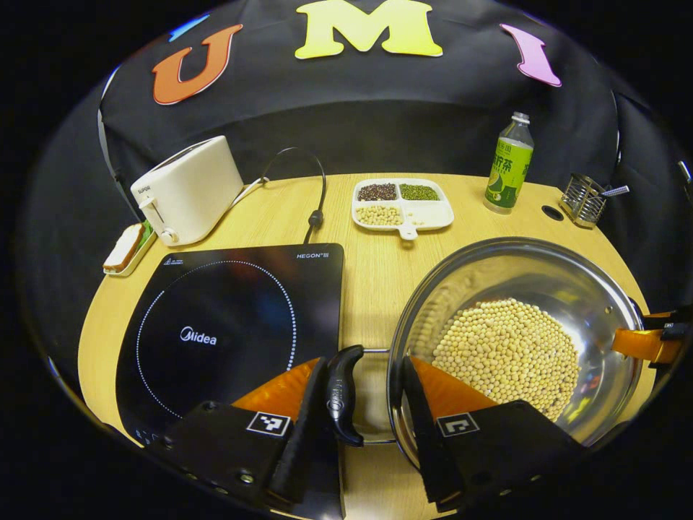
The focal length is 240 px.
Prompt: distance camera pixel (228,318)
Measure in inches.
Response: About 7.3 inches

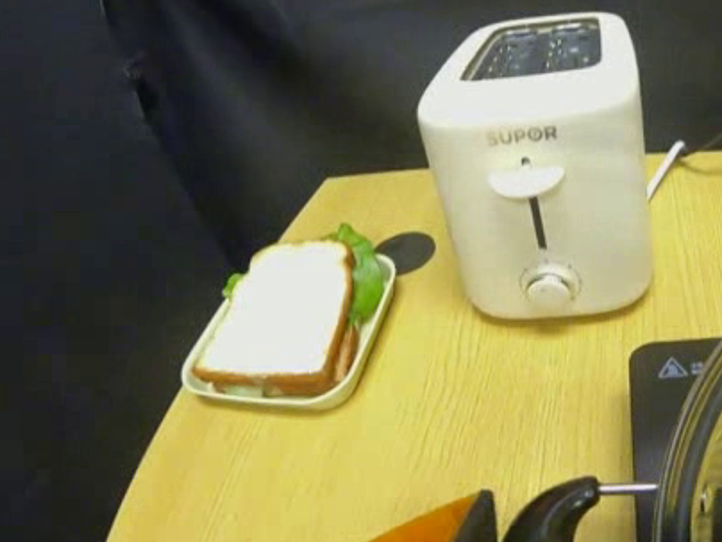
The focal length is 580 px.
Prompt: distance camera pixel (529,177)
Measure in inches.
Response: About 10.3 inches

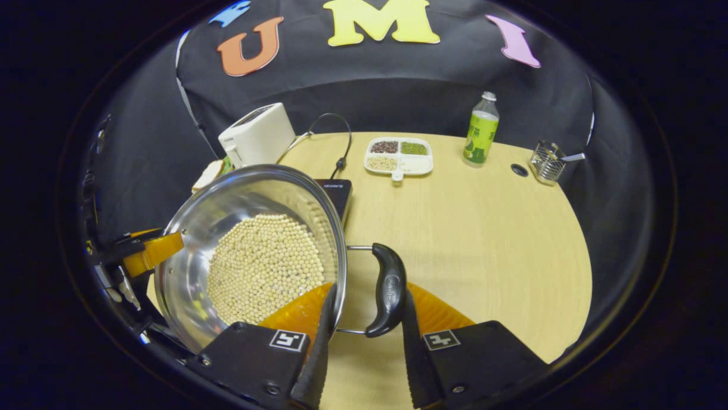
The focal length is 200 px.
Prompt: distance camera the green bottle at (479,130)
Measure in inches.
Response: About 12.9 inches

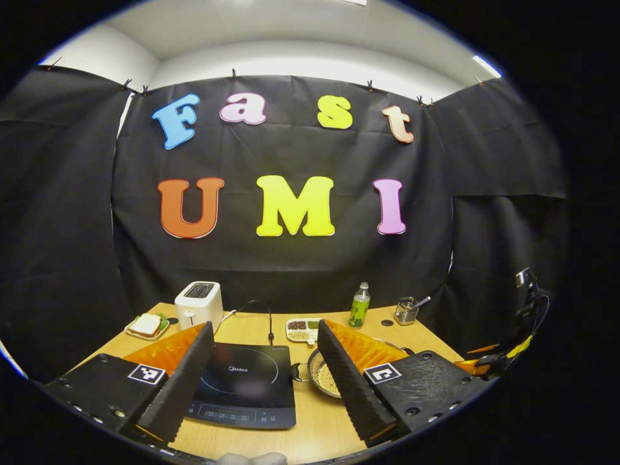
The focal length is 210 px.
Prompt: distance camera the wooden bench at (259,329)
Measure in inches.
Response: About 25.0 inches

